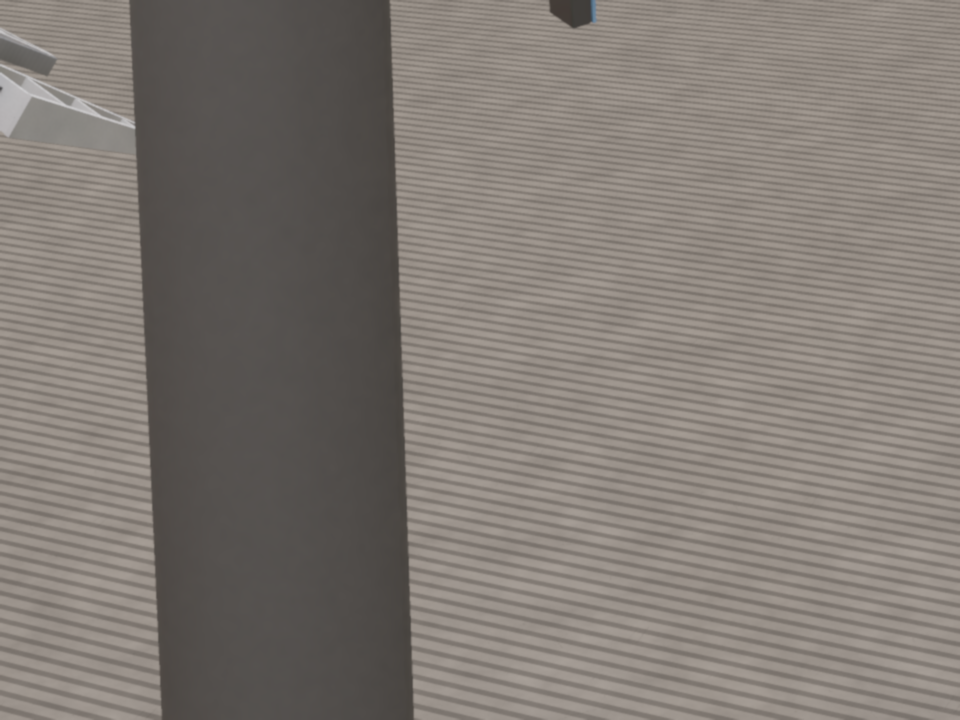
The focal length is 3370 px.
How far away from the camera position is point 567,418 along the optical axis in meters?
3.554

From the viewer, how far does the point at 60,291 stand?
406.8 centimetres

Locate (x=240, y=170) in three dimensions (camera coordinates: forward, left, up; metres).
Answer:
(0.738, 0.052, 0.041)

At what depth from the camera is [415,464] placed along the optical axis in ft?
11.404

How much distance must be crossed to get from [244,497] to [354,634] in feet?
0.134

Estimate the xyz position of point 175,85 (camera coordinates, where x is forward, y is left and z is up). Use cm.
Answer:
(74.1, 6.7, 6.0)

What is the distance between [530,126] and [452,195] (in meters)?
0.280

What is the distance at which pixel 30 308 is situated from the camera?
13.193ft

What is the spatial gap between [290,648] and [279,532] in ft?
0.087

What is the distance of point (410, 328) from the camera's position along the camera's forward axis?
384.4 centimetres

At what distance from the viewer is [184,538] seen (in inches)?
29.90

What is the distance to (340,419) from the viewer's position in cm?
75.1

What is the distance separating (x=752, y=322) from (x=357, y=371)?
119.36 inches

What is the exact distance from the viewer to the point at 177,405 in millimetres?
755

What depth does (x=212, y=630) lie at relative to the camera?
2.486 feet

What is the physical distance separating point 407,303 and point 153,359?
3.160m

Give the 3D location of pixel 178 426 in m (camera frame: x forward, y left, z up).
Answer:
(0.756, 0.068, -0.015)

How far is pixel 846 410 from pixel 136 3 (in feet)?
9.175
